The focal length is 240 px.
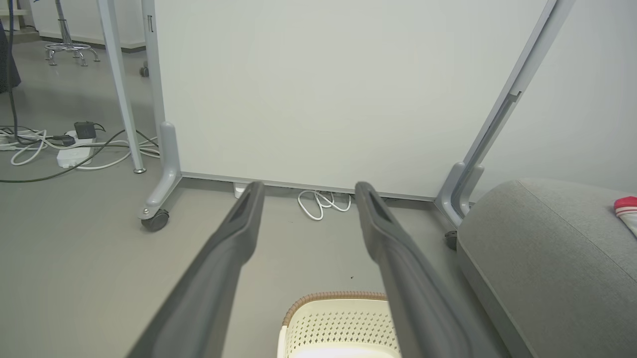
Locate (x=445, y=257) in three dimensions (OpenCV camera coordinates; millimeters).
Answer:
(412, 280, 773)

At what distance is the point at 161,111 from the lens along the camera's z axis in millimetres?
674

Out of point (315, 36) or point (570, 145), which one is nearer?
point (315, 36)

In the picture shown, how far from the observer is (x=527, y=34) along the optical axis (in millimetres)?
631

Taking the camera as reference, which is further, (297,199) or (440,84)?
(297,199)

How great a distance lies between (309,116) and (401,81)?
0.912 feet

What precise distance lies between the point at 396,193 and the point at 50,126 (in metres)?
1.521

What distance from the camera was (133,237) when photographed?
0.630 metres

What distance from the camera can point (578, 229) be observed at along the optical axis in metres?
0.421

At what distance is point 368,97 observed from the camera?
2.279 feet

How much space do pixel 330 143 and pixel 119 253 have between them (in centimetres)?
63.4

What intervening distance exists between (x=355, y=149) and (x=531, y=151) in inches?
25.21

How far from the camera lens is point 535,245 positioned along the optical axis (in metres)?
0.465

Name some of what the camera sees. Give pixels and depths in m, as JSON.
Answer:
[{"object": "power strip", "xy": [71, 153], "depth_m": 0.847}]

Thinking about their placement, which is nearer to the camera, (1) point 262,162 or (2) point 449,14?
(2) point 449,14

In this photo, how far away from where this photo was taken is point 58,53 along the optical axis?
188.1 centimetres

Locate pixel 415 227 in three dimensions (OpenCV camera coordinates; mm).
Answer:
(355, 207, 872)

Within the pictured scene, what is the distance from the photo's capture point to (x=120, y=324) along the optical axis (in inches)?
18.02
